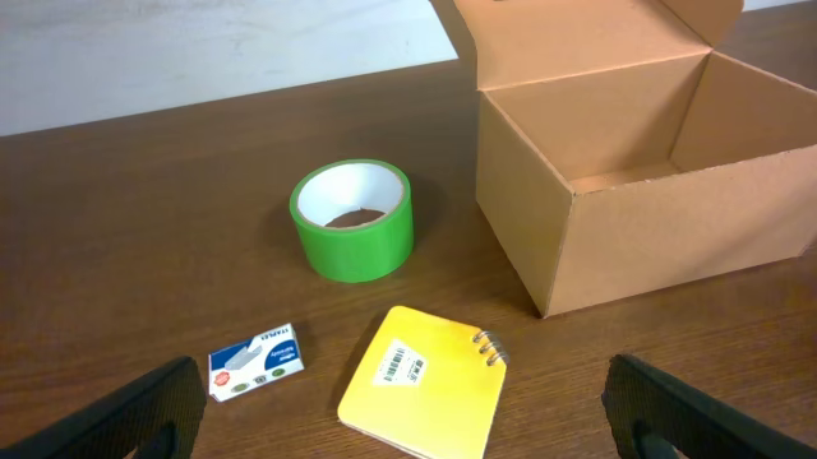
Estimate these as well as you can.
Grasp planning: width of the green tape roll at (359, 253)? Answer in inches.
roughly 3.2 inches
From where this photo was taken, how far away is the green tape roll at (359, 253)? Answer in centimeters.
Close to 28.5 centimeters.
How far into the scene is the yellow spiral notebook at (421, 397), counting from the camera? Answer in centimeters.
22.4 centimeters or so.
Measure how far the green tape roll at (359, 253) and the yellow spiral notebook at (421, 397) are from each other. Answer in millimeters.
About 105 millimeters, straight-line.
